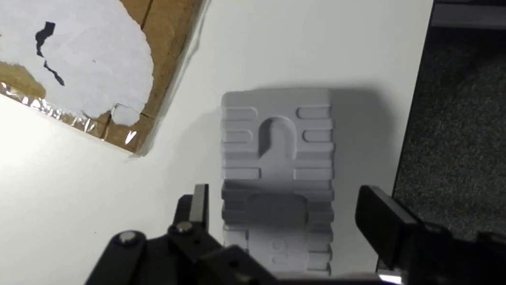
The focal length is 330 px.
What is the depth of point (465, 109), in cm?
87.9
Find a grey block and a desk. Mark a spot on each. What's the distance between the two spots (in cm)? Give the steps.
Grey block: at (276, 174), depth ≈ 15.4 cm
Desk: at (38, 205), depth ≈ 23.1 cm
Gap in the image plane ≈ 15.6 cm
Depth gap = 23.1 - 15.4 = 7.7 cm
Straight-line distance = √(gap in the image plane² + depth gap²) = √(15.6² + 7.7²) = 17.4 cm
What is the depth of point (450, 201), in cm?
93.6
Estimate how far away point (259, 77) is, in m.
0.20
